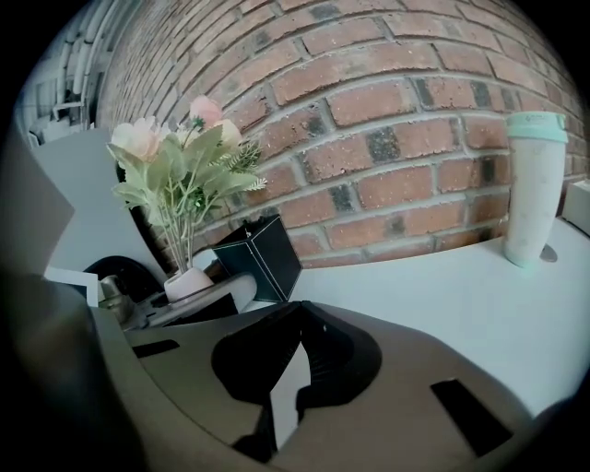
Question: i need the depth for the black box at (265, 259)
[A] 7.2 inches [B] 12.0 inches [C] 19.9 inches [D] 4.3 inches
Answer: A

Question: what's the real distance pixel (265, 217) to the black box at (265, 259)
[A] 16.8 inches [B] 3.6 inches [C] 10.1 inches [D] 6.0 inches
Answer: B

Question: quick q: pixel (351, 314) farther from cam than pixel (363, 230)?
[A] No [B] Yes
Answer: A

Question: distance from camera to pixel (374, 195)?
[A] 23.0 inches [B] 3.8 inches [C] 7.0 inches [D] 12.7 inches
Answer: C

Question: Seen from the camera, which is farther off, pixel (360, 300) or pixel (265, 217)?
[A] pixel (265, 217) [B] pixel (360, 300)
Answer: A

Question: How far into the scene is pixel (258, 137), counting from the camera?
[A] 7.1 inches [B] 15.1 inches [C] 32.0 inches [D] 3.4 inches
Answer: A

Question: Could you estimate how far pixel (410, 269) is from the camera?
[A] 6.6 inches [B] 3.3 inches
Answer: A

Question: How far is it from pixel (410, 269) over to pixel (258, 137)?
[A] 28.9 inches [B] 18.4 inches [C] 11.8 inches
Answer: C

